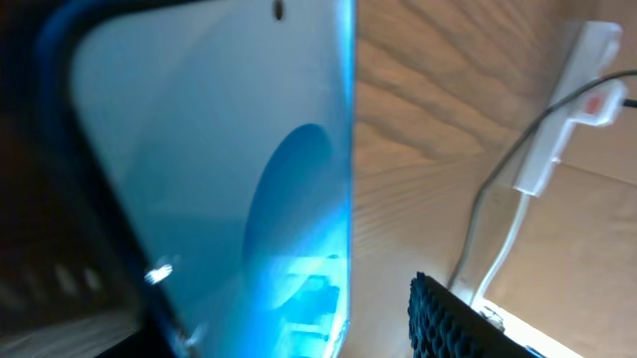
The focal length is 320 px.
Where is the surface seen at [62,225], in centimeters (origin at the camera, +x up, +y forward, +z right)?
(-0.8, 5.8, -4.7)

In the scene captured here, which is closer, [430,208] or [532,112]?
[430,208]

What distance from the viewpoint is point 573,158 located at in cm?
68.0

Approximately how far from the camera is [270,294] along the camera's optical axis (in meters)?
0.102

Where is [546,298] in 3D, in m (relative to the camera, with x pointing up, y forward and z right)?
(-0.281, 0.752, 0.530)

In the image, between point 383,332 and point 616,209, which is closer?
point 383,332

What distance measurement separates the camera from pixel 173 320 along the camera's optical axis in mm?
71

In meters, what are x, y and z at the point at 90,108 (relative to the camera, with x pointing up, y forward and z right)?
(0.012, 0.053, -0.039)

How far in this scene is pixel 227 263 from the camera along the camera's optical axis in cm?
8.4

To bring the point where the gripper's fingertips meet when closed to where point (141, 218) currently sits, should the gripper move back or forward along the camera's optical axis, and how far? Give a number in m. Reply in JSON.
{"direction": "back", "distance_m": 0.031}

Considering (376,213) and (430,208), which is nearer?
(376,213)

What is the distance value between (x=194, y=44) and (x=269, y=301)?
0.077 metres

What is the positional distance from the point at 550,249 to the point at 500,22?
74.2 cm

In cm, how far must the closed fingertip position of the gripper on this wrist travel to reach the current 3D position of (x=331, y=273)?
3.6

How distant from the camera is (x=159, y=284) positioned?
0.072m

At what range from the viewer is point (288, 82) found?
8.1 centimetres

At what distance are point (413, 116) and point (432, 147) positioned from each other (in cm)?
3.7

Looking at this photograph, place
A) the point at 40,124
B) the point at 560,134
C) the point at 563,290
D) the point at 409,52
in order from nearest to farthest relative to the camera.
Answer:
the point at 40,124 → the point at 409,52 → the point at 560,134 → the point at 563,290

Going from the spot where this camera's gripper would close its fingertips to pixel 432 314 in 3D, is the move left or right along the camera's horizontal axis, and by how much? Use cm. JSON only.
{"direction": "right", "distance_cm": 2.9}

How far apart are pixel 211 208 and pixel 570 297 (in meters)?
0.910

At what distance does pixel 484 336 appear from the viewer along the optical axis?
6.2 cm

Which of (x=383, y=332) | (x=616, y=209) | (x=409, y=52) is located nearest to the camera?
(x=409, y=52)

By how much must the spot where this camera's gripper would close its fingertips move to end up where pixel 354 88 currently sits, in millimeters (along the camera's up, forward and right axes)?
(63, 9, 12)

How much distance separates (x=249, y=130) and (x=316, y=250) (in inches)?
2.22

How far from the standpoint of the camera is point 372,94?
11.3 cm

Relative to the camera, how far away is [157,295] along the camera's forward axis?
7.4 centimetres

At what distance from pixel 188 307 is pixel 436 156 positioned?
0.147 m
